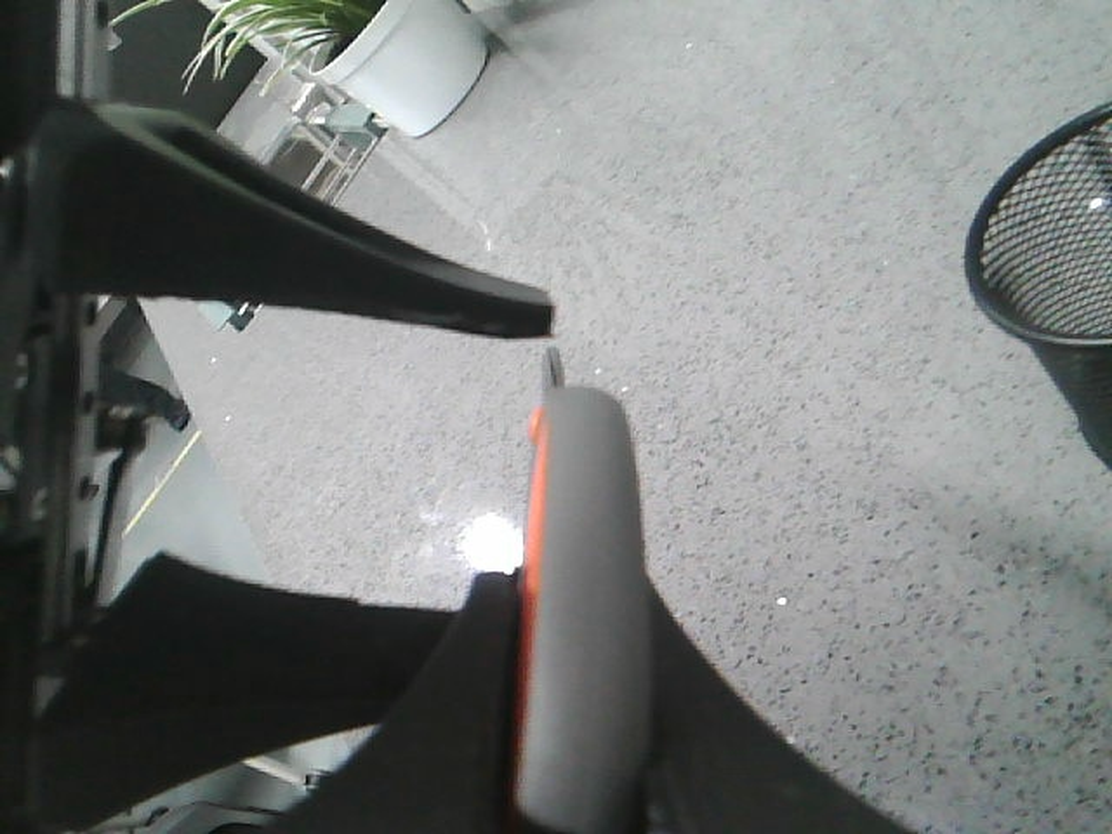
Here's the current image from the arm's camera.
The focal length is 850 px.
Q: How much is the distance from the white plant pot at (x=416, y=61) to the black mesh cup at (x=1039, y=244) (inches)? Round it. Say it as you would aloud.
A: Thirty-two inches
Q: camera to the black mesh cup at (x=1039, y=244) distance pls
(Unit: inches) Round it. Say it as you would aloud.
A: Eleven inches
